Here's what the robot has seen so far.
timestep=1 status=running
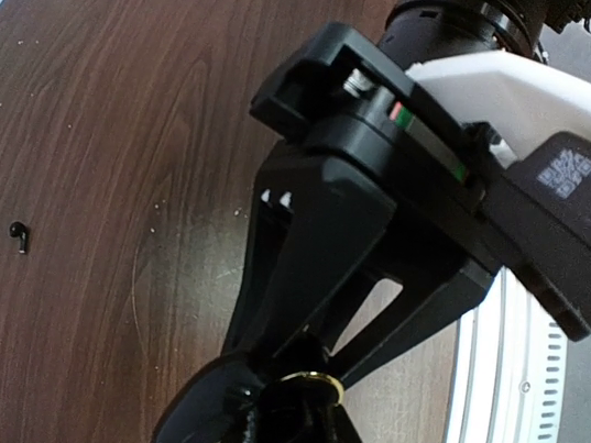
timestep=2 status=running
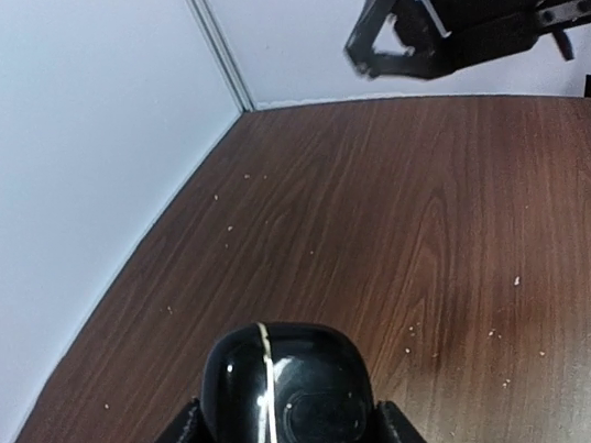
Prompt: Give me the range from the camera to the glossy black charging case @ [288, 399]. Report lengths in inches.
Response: 3.0 in

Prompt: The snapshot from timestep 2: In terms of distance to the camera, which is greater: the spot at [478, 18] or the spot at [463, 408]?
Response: The spot at [463, 408]

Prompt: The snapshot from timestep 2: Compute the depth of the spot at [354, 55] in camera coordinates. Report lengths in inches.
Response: 5.6 in

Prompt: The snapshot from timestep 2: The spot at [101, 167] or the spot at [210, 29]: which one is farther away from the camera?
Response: The spot at [210, 29]

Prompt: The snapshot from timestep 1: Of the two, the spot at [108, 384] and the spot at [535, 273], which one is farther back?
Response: The spot at [108, 384]

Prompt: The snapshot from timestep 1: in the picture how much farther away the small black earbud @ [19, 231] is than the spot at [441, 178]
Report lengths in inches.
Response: 7.9 in

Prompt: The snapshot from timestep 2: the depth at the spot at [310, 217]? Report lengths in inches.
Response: 18.2 in

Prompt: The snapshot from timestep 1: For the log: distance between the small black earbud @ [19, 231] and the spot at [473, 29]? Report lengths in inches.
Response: 15.0 in

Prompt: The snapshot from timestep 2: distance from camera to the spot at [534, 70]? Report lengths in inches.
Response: 19.6 in

